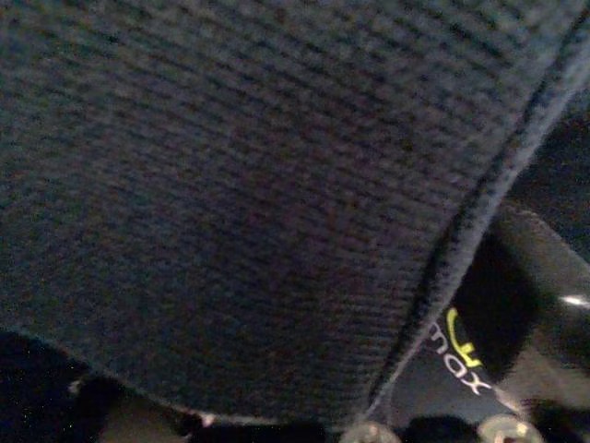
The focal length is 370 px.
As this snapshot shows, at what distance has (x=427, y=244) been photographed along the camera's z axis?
59 mm

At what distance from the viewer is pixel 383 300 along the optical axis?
0.202 feet

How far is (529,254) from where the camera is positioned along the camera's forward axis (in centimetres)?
5.7

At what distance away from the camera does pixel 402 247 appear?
0.06m

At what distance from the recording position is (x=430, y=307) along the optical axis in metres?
0.06

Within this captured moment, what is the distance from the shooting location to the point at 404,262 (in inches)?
2.34

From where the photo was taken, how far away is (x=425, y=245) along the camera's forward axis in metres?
0.06

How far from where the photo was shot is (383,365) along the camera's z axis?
6.0 centimetres

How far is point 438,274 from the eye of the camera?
5.9 cm
